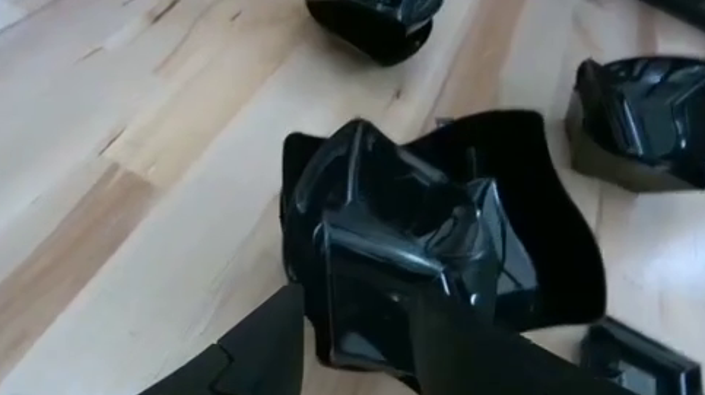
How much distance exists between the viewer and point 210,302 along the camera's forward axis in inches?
7.79

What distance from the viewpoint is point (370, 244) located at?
147 mm

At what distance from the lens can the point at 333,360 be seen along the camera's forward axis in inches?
5.71

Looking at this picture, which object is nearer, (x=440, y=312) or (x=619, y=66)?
(x=440, y=312)

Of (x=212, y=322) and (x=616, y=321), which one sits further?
(x=616, y=321)

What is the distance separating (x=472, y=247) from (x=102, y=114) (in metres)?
0.194

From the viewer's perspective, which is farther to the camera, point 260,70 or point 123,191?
point 260,70

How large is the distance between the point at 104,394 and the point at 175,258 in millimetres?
62

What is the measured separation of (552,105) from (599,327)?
0.587 ft

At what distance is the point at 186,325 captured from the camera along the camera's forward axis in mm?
189

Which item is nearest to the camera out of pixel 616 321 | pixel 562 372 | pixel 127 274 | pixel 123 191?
pixel 562 372

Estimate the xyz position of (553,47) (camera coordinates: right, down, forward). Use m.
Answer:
(0.167, -0.125, 0.416)

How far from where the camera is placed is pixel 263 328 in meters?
0.078

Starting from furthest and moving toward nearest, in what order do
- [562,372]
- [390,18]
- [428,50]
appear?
1. [428,50]
2. [390,18]
3. [562,372]

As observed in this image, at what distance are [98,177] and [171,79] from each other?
77 millimetres

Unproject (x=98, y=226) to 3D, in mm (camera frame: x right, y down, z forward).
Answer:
(-113, 13, 201)

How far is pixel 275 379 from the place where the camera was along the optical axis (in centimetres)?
6.8

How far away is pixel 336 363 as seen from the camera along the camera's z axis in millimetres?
146

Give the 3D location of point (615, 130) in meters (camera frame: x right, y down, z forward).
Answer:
(0.155, -0.039, 0.294)

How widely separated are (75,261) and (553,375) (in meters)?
0.190

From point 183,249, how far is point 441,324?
0.503ft

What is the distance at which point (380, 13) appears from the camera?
0.284 meters

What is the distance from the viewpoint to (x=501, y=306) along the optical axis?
0.167m
